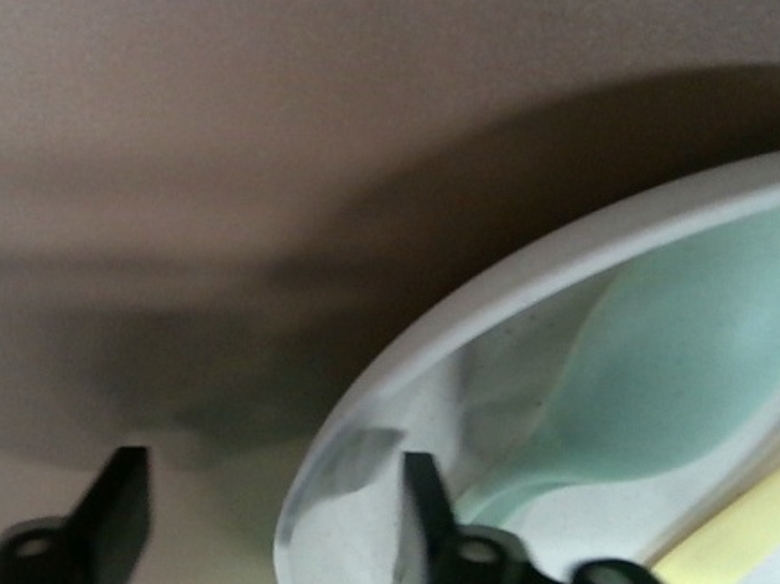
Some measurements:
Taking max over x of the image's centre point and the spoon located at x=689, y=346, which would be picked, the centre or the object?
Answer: the object
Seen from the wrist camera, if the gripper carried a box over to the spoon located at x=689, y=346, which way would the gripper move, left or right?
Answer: right
